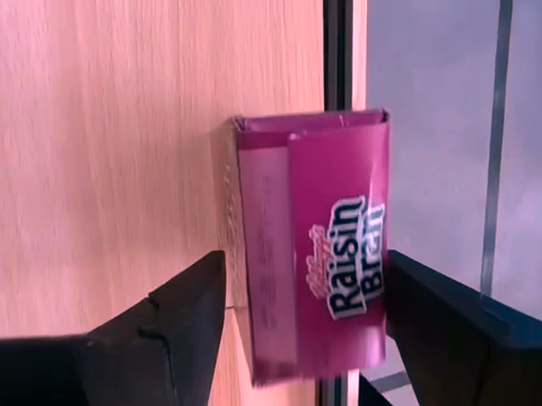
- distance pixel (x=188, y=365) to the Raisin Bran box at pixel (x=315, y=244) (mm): 36
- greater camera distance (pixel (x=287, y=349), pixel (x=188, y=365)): pixel (x=287, y=349)
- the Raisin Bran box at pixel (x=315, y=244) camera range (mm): 82
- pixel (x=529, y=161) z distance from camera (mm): 1691
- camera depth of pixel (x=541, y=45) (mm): 1628
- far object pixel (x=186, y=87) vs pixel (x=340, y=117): pixel (x=186, y=87)
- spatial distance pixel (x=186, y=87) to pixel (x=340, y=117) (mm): 121
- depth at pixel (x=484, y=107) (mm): 1551
